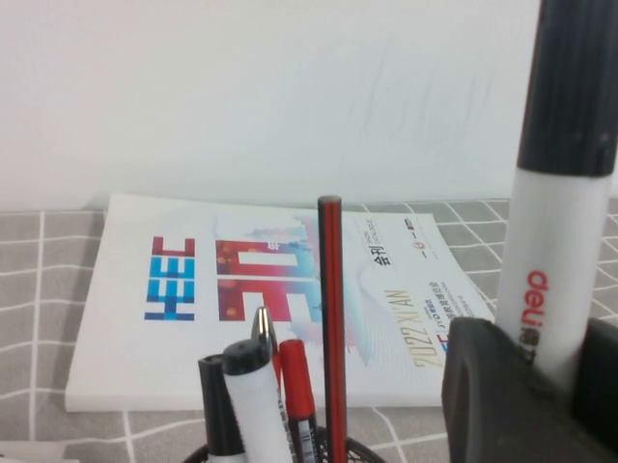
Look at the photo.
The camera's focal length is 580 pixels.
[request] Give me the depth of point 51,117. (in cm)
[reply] 46
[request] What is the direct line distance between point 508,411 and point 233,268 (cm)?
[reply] 39
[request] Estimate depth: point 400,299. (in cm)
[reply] 46
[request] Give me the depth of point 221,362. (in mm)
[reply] 198
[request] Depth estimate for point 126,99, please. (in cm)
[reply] 47
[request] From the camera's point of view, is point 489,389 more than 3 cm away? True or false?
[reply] True.
